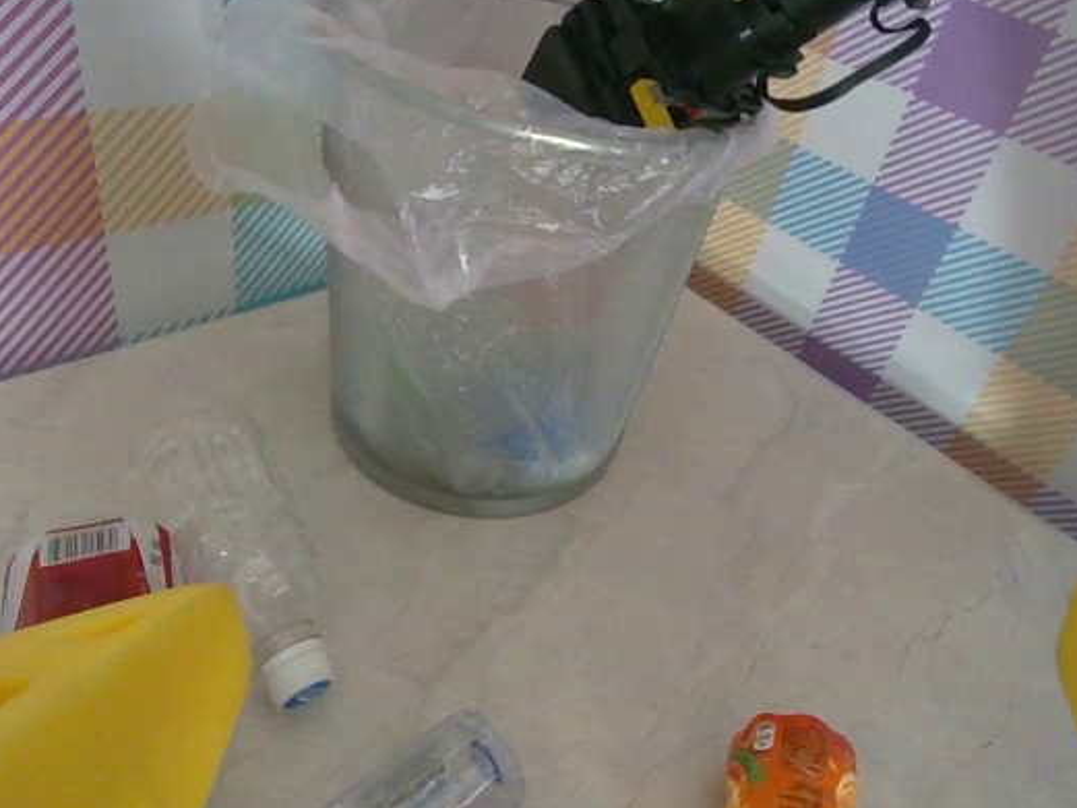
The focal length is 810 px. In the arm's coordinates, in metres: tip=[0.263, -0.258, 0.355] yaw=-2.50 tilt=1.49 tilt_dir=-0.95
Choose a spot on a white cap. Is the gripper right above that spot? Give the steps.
White cap: at (296, 674)
Spot straight below the gripper: below the image
Gap right in the image ≈ -0.099 m
Gap up in the image ≈ 0.183 m
Image right, in the arm's axes = (cos(yaw), sin(yaw)) = (cos(-2.50), sin(-2.50)) = (-0.801, -0.598)
Image up, in the arm's axes = (-sin(yaw), cos(yaw)) = (0.598, -0.801)
Move = gap right × image right + gap up × image up = -0.099 × (-0.801, -0.598) + 0.183 × (0.598, -0.801) = (0.189, -0.087) m
Goal = tip + move = (0.263, -0.258) + (0.189, -0.087) = (0.452, -0.345) m
Distance to move = √(0.189² + (-0.087)²) = 0.208 m
Lined up (within 0.02 m)? 0.208 ≥ 0.02, so no
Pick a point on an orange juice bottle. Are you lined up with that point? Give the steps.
Orange juice bottle: at (788, 763)
Spot straight below the gripper: below the image
Gap right in the image ≈ 0.134 m
Gap up in the image ≈ 0.154 m
Image right, in the arm's axes = (cos(yaw), sin(yaw)) = (cos(-2.50), sin(-2.50)) = (-0.801, -0.598)
Image up, in the arm's axes = (-sin(yaw), cos(yaw)) = (0.598, -0.801)
Move = gap right × image right + gap up × image up = 0.134 × (-0.801, -0.598) + 0.154 × (0.598, -0.801) = (-0.015, -0.203) m
Goal = tip + move = (0.263, -0.258) + (-0.015, -0.203) = (0.248, -0.461) m
Distance to move = √((-0.015)² + (-0.203)²) = 0.204 m
Lined up (within 0.02 m)? 0.204 ≥ 0.02, so no
